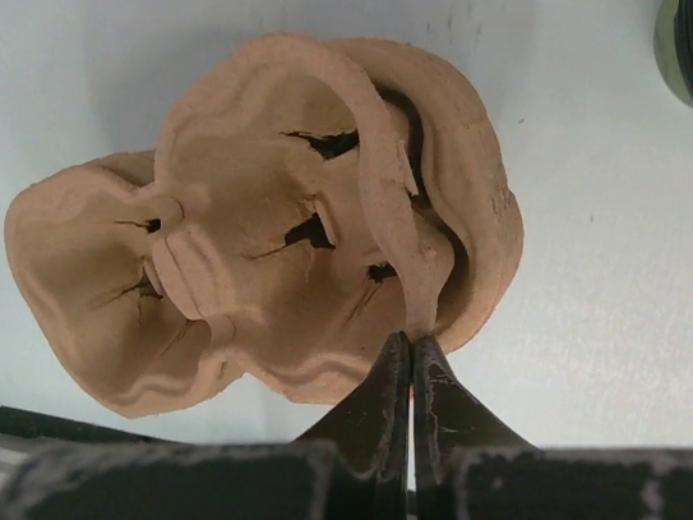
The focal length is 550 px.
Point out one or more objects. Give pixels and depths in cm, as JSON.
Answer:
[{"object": "brown pulp cup carrier", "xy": [259, 265], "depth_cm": 17.9}]

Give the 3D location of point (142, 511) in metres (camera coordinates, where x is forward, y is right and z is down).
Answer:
(0.033, -0.012, 0.014)

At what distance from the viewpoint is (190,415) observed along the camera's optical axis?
35.5 centimetres

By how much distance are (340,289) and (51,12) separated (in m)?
0.230

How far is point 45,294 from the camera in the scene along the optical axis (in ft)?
0.647

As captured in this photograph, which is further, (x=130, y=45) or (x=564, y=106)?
(x=130, y=45)

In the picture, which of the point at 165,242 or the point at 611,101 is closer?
the point at 165,242

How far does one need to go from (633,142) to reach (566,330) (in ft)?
0.315

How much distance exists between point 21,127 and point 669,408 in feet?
1.243

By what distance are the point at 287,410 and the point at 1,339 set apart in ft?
0.633

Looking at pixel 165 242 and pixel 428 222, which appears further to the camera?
pixel 165 242

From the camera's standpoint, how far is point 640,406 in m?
0.264

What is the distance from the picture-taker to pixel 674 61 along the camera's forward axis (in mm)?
176

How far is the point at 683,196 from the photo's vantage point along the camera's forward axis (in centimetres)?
23.2

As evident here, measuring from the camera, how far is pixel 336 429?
83mm

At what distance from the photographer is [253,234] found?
0.179 meters

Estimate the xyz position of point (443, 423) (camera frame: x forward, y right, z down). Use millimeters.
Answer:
(83, 15, 25)

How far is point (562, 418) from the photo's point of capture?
10.99 inches
